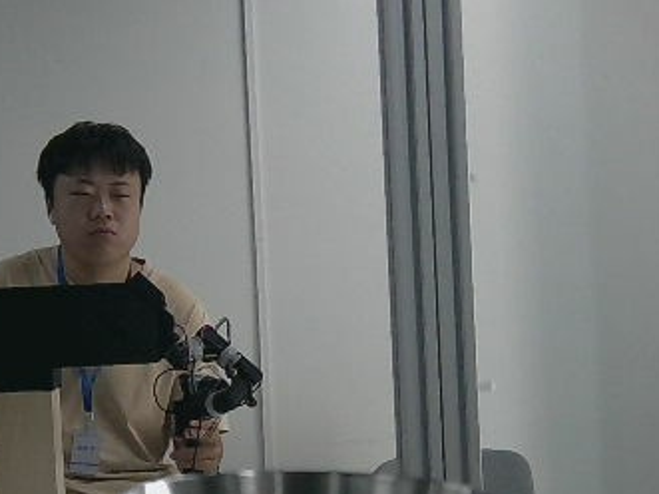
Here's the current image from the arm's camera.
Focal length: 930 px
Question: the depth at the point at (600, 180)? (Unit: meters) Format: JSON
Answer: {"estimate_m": 2.925}

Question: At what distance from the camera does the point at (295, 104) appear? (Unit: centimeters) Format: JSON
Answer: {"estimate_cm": 273.0}

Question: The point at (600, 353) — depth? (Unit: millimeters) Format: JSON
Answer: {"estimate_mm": 2871}

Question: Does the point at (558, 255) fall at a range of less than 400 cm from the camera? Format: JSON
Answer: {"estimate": true}

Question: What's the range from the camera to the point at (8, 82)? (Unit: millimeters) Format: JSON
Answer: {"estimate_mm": 2536}

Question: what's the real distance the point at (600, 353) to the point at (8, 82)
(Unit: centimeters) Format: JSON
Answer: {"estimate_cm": 189.5}

